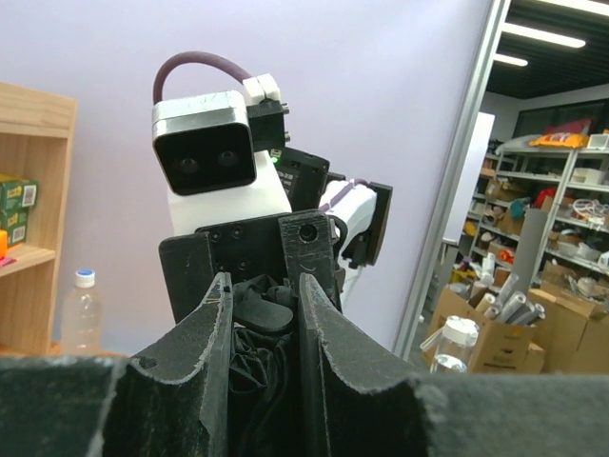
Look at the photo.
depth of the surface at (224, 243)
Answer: About 18.6 centimeters
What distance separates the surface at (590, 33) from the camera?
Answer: About 409.3 centimeters
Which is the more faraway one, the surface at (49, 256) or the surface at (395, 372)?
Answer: The surface at (49, 256)
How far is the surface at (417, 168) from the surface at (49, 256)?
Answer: About 71.1 centimeters
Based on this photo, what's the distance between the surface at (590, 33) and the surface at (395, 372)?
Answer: About 518.3 centimeters
